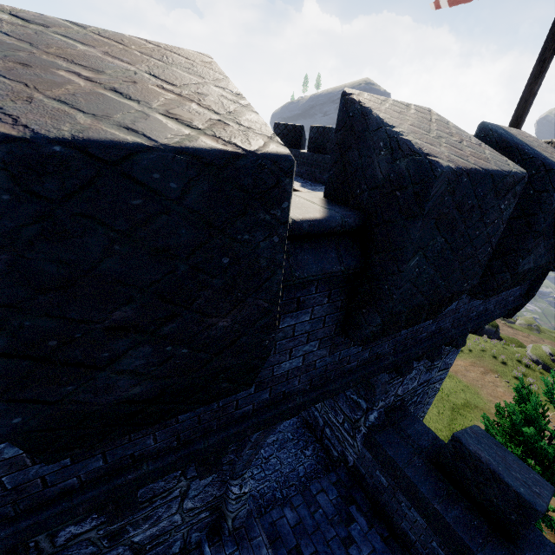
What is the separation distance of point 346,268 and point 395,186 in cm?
77

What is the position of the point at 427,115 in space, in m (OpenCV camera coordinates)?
(1.54, -1.65, 2.83)

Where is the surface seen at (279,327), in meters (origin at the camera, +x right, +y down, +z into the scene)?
(0.02, 0.45, 2.53)

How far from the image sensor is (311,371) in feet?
10.3

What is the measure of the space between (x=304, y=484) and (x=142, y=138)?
820cm

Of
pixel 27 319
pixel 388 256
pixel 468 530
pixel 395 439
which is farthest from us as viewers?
pixel 395 439

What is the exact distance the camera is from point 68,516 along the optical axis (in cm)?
236

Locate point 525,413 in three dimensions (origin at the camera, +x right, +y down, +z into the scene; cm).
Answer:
(802, 440, 899)

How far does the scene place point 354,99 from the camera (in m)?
2.45

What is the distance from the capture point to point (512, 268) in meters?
3.69

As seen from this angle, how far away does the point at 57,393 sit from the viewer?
47.3 inches

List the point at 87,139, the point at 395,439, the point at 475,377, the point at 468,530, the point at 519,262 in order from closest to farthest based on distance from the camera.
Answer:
the point at 87,139, the point at 519,262, the point at 468,530, the point at 395,439, the point at 475,377

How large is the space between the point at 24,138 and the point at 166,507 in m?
4.66

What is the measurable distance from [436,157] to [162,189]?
1.87 meters

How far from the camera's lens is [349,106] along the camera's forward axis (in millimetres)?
2490

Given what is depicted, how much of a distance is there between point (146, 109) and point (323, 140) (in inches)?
421

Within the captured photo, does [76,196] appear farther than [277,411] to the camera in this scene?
No

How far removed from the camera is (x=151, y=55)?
1.56 meters

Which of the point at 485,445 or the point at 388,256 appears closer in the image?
the point at 388,256

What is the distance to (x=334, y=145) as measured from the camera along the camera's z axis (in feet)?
8.92

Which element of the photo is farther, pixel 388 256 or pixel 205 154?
pixel 388 256

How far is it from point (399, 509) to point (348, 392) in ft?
7.63

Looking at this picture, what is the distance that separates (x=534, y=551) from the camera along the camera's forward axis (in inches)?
173
